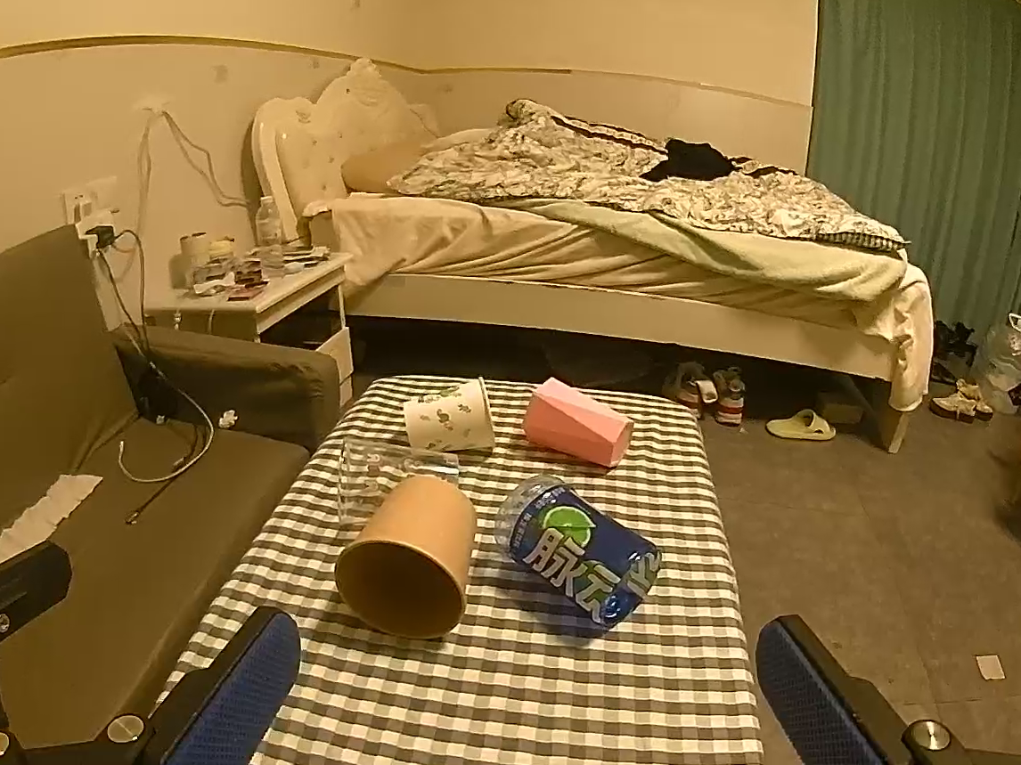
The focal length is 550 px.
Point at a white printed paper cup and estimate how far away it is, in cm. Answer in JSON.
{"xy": [449, 422], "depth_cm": 51.0}
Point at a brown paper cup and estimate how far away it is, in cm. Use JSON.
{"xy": [404, 571], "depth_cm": 38.9}
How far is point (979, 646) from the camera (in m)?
0.889
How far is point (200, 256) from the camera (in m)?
1.150
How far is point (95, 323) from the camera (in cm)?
83.8
